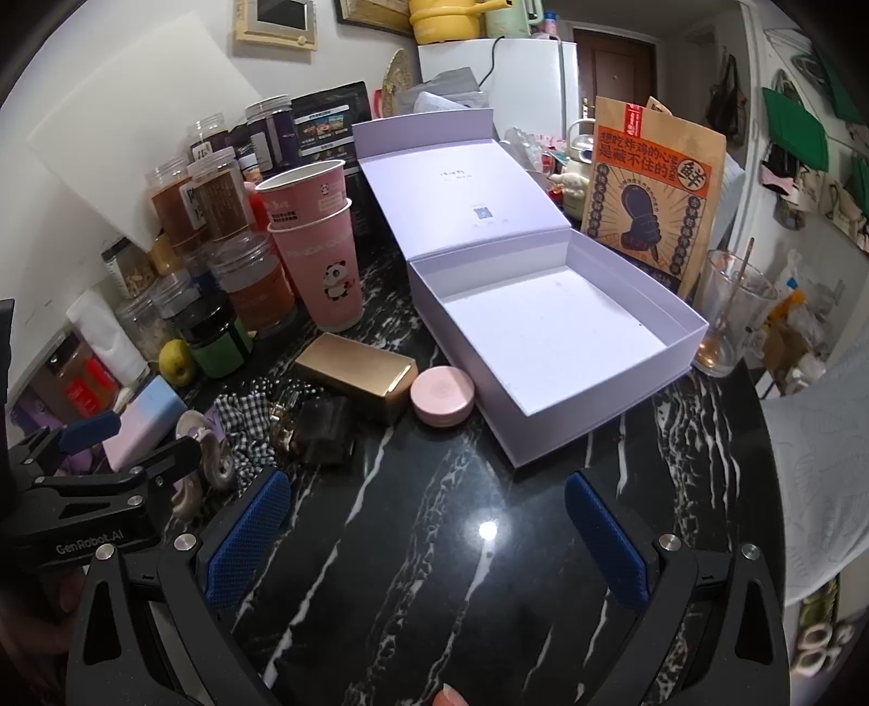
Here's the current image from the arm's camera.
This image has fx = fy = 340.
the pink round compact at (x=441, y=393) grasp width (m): 0.048
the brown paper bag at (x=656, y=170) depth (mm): 244
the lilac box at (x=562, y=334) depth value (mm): 316
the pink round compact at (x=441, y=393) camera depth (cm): 25.7
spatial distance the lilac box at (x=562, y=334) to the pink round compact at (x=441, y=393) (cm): 14.8
